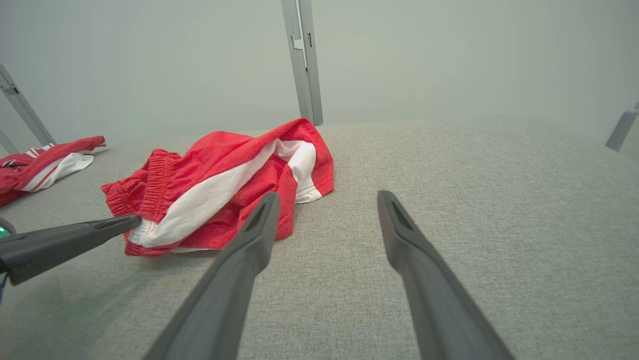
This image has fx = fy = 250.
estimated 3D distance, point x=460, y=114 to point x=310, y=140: 664 millimeters
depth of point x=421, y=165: 313 millimeters
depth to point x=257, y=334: 176 millimeters
